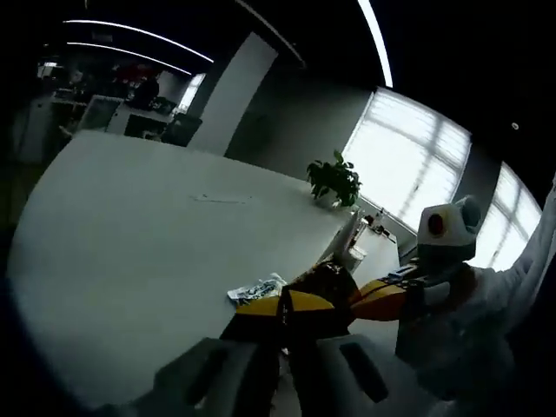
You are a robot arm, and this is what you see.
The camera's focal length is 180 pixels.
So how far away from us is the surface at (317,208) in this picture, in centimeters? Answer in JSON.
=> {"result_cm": 99.0}
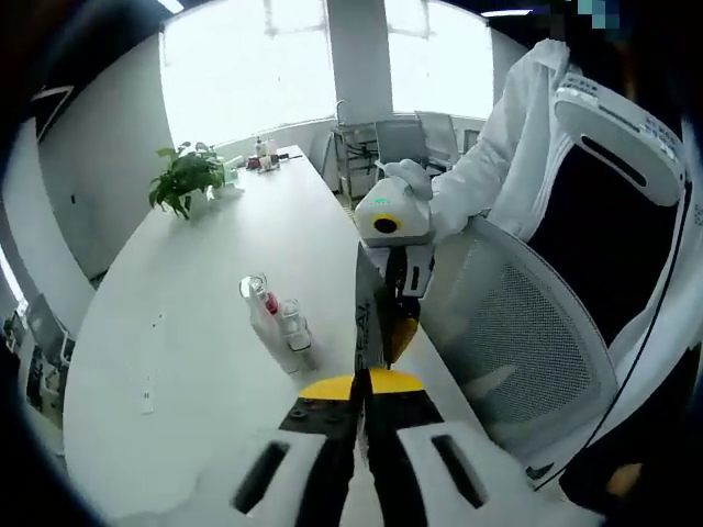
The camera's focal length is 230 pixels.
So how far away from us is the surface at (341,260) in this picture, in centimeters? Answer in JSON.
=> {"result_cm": 54.8}
